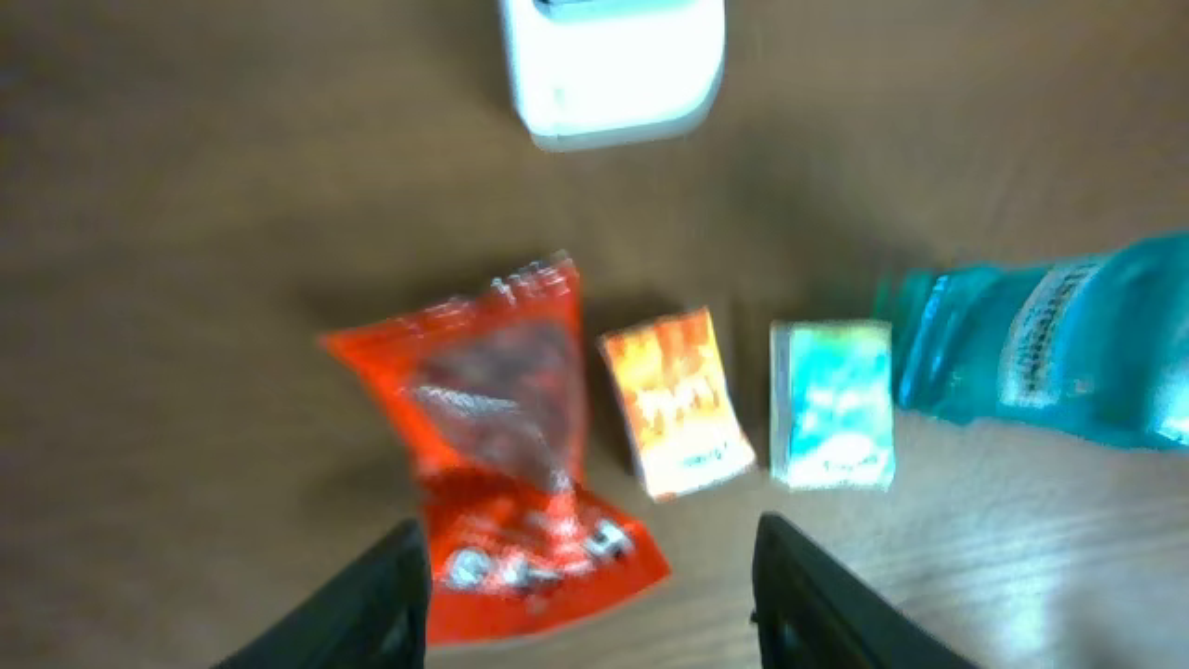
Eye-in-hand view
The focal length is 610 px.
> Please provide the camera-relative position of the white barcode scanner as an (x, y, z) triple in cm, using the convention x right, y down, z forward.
(0.7, -11.2, 24.1)
